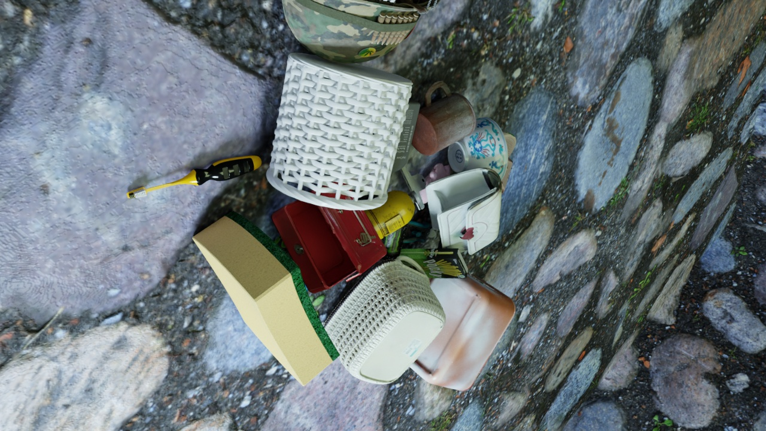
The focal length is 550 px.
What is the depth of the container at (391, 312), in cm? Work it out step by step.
Opposite edges: (341, 363), (428, 277)
Actual size across the line of sight ≈ 24.7 cm
Size in pixels = √((428 - 341)² + (363 - 277)²) = 122 px
Distance = focal length × actual size / size in pixels = 550 × 24.7 / 122 = 111.4 cm
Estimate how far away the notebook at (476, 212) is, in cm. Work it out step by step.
Opposite edges: (471, 169), (471, 254)
Actual size across the line of sight ≈ 20.2 cm
Size in pixels = 254 - 169 = 85 px
Distance = focal length × actual size / size in pixels = 550 × 20.2 / 85 = 130.7 cm
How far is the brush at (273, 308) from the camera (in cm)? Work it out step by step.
Opposite edges: (222, 217), (319, 372)
Actual size across the line of sight ≈ 28.8 cm
Size in pixels = √((319 - 222)² + (372 - 217)²) = 183 px
Distance = focal length × actual size / size in pixels = 550 × 28.8 / 183 = 86.6 cm
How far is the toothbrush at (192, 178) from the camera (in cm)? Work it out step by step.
Opposite edges: (126, 194), (261, 161)
Actual size across the line of sight ≈ 20.0 cm
Size in pixels = √((261 - 126)² + (194 - 161)²) = 139 px
Distance = focal length × actual size / size in pixels = 550 × 20.0 / 139 = 79.1 cm
